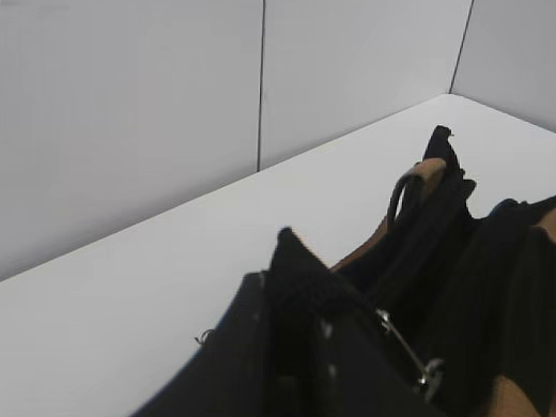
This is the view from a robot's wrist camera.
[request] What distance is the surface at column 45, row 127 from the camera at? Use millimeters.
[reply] 454 mm
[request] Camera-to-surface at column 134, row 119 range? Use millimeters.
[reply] 507 mm
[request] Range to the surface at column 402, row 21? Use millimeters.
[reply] 702 mm
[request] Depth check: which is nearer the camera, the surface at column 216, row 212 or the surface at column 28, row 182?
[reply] The surface at column 28, row 182
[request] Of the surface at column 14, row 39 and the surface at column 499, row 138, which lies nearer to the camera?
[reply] The surface at column 14, row 39
